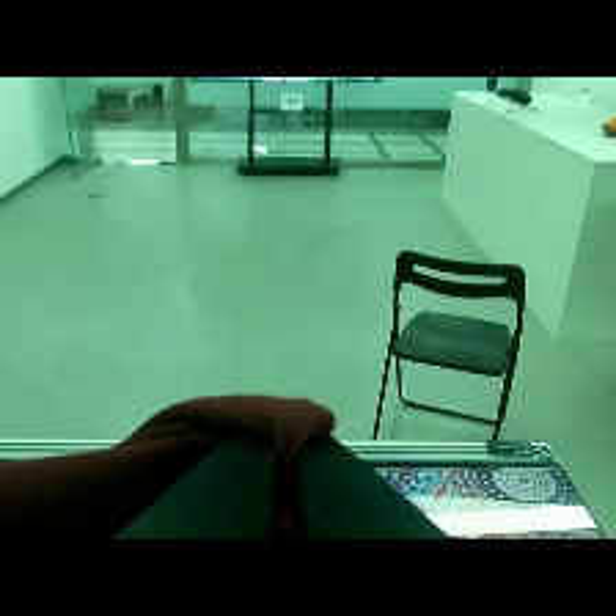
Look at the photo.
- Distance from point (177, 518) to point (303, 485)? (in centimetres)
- 3.9 cm
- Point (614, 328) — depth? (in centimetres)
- 308.6 cm
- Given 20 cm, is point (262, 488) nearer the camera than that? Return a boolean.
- True
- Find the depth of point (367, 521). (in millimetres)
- 103 mm
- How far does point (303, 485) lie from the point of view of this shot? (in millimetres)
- 135 mm
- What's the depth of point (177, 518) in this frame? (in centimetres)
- 10.3 cm
